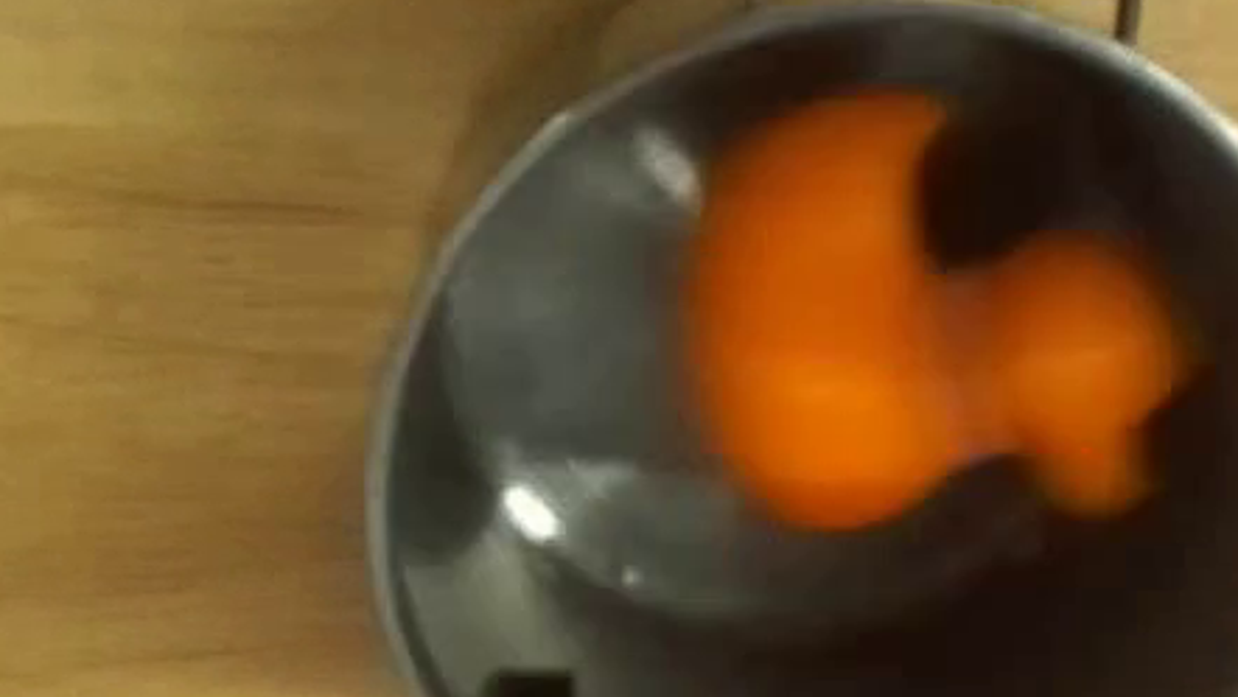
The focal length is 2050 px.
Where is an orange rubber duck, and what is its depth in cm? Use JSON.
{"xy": [886, 365], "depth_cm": 23.8}
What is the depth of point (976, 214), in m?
0.237
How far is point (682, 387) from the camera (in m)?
0.254
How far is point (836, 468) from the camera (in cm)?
24.3
